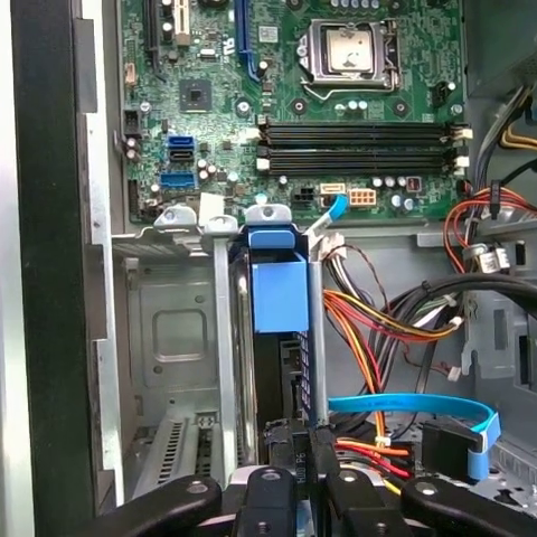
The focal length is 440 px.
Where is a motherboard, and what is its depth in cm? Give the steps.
Position in the image: (297, 103)
Edges: (123, 111), (462, 111)
Apparent span = 462 - 123 = 339 px
Real span: about 24.6 cm
Depth = focal length * real span / apparent span = 440 * 24.6 / 339 = 31.9 cm
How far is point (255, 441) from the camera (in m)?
0.172
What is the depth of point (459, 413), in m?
0.186
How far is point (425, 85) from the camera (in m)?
0.328
